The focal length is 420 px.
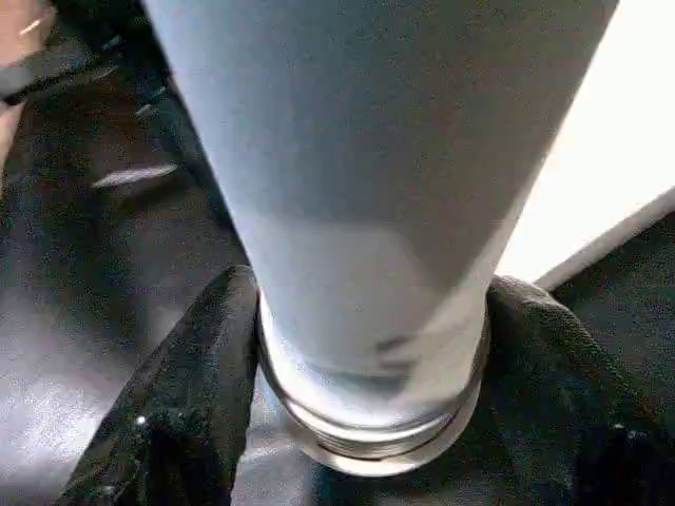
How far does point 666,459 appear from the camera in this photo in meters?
0.054

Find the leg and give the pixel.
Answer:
(369, 159)
